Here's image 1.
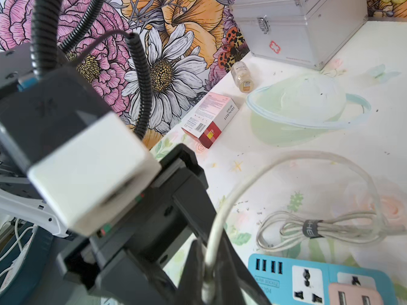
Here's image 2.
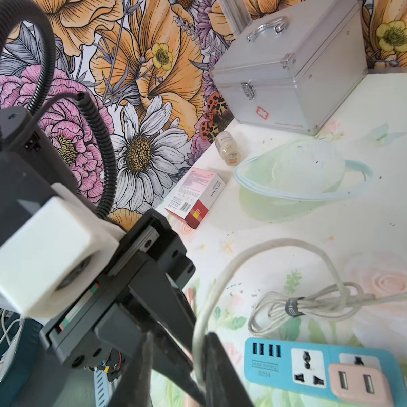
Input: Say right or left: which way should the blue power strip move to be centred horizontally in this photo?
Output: Left
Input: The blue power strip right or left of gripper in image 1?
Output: Right
